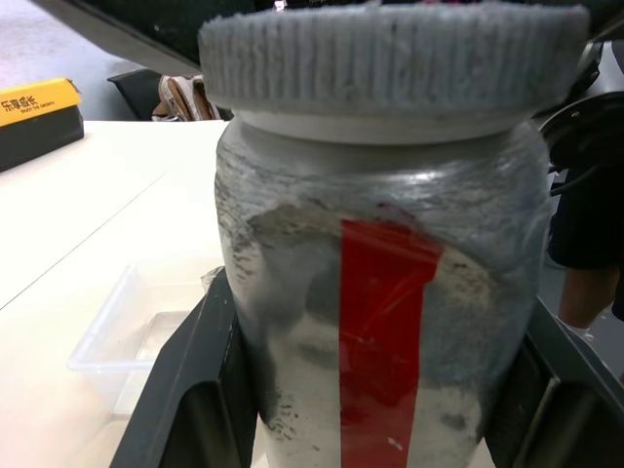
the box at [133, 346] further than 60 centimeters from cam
no
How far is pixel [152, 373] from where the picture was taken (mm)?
approx. 61 millimeters
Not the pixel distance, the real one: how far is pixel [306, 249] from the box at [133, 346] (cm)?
approx. 23.4 centimeters
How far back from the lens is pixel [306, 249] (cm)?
approx. 5.4 centimeters
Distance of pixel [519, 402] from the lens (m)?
approx. 0.062 meters
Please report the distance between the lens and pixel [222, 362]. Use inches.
approx. 2.4 inches
